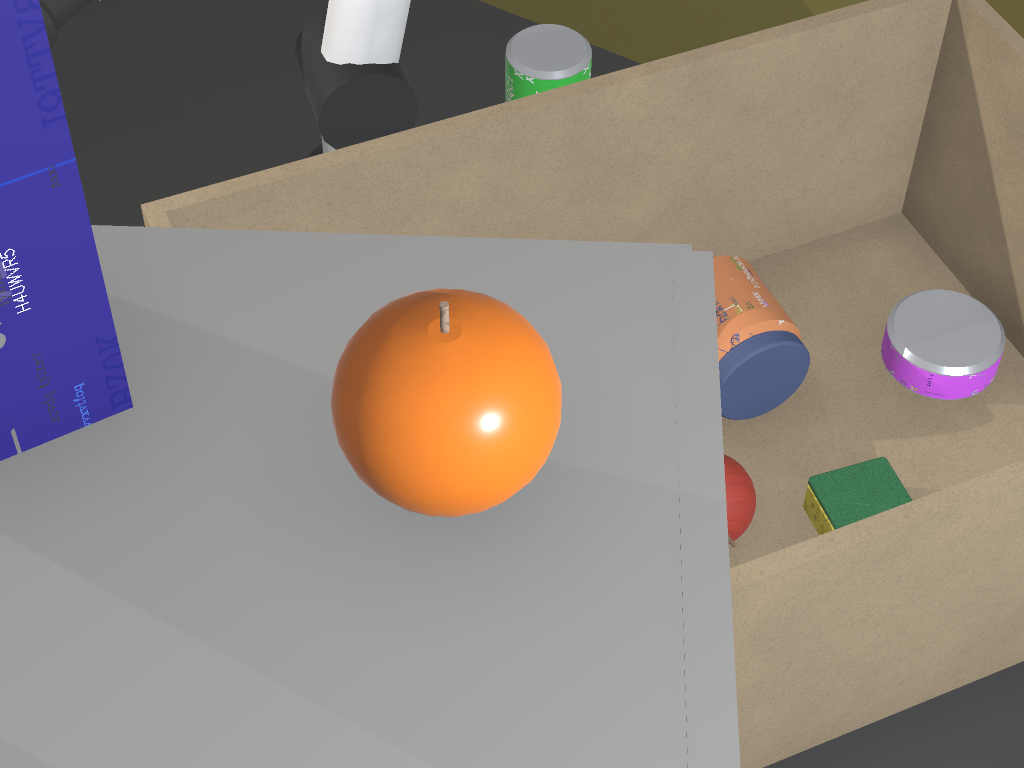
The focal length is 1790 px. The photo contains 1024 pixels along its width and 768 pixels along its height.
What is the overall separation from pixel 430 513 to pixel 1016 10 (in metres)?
1.20

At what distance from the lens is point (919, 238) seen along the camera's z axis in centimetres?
140.6

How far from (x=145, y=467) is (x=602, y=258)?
0.538 ft

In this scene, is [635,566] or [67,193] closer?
[67,193]

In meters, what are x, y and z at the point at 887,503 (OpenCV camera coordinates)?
(0.250, 0.080, 1.192)

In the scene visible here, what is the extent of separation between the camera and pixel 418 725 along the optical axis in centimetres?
47.3

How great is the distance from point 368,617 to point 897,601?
0.58 metres

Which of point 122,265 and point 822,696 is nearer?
point 122,265

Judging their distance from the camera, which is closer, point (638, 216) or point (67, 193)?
point (67, 193)

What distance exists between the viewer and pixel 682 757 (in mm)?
467

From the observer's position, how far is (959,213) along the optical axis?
1346mm

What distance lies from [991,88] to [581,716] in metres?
0.90

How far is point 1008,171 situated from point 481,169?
38.0cm

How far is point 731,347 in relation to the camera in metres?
1.23

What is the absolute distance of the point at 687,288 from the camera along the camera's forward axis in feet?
1.90

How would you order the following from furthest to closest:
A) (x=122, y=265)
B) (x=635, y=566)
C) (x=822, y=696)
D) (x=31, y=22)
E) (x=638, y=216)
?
(x=638, y=216), (x=822, y=696), (x=122, y=265), (x=635, y=566), (x=31, y=22)

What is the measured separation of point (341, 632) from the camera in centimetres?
49.2

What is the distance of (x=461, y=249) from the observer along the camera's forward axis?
1.936ft

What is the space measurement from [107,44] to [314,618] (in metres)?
1.16

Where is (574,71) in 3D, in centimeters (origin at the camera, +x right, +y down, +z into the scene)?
(4.7, -23.7, 135.5)

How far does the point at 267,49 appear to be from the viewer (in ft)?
5.11

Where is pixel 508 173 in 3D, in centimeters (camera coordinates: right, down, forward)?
(-0.2, -14.2, 120.7)

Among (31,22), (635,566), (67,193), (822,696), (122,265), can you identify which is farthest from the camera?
(822,696)
